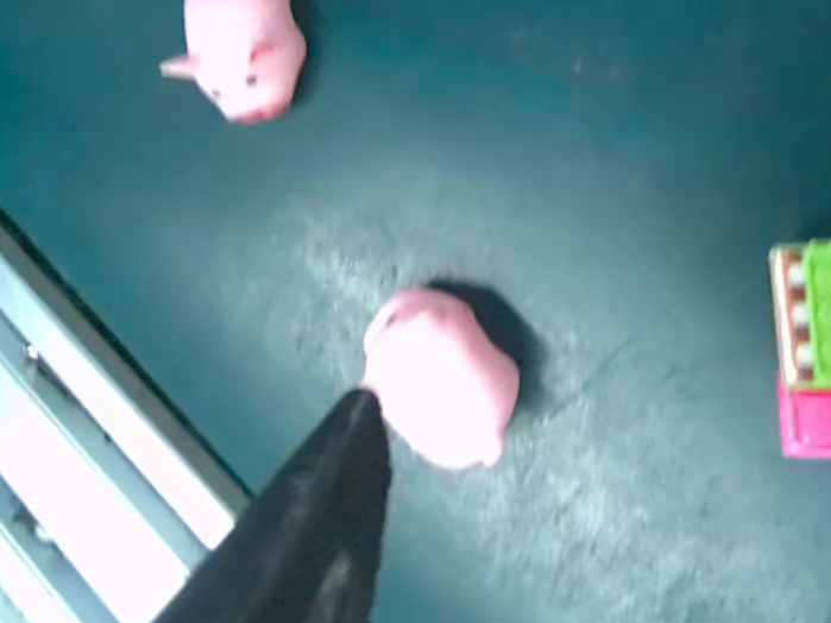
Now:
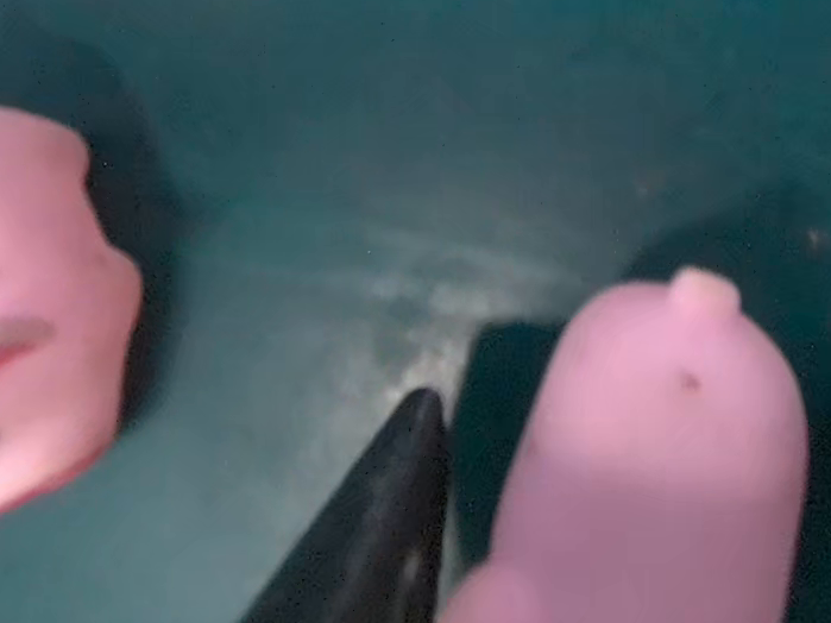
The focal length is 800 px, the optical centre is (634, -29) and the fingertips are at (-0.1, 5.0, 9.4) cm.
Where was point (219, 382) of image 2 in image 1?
[333, 92]
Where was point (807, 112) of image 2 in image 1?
[585, 16]
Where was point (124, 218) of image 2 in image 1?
[301, 20]
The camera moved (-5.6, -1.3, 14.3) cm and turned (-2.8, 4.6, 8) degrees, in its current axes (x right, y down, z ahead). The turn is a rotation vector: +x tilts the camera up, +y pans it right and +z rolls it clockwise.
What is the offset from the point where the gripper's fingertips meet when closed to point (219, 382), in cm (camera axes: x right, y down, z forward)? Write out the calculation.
Same point in image 1: (333, 92)
Lens distortion: small
With the camera's turn undone = (333, 92) rotated by (2.8, -4.6, -8) degrees = (278, 102)
Parallax in y = 102 - 382 = -280 px
Pixels from centre = 102 - (-29) = 131 px
Depth = (focal length * move down - pixels from centre * move ahead) / parallax = (800 * (-1.3) - 131 * 14.3) / (-280) = (-1040 - 1873.3) / (-280) = -2913.3 / (-280) = 10.4 cm
Right of the camera: about -5.4 cm
Down from the camera: about 5.0 cm
From the fingertips = (right, down, depth) - fingertips = (-5.4, 5.0, 10.4) - (-0.1, 5.0, 9.4) = (-5.3, 0.0, 1.0) cm
Would closing now pinch that exact spot? no
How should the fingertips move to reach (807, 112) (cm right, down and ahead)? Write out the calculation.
Same point in image 1: (585, 16)
Lens distortion: small
With the camera's turn undone = (585, 16) rotated by (2.8, -4.6, -8) degrees = (524, -12)
Parallax in x = 524 - 807 = -283 px
Pixels from centre = 524 - 634 = -110 px
Depth = (focal length * move right - pixels from centre * move ahead) / parallax = (800 * (-5.6) - (-110) * 14.3) / (-283) = (-4480 - (-1573)) / (-283) = -2907 / (-283) = 10.3 cm
Right of the camera = (x - centre x) * depth / focal length = (807 - 634) * 10.3 / 800 = 2.2 cm
Down from the camera = (y - centre y) * depth / focal length = (112 - (-29)) * 10.3 / 800 = 1.8 cm
From the fingertips = (right, down, depth) - fingertips = (2.2, 1.8, 10.3) - (-0.1, 5.0, 9.4) = (2.3, -3.2, 0.9) cm
Would closing now pinch that exact spot? no
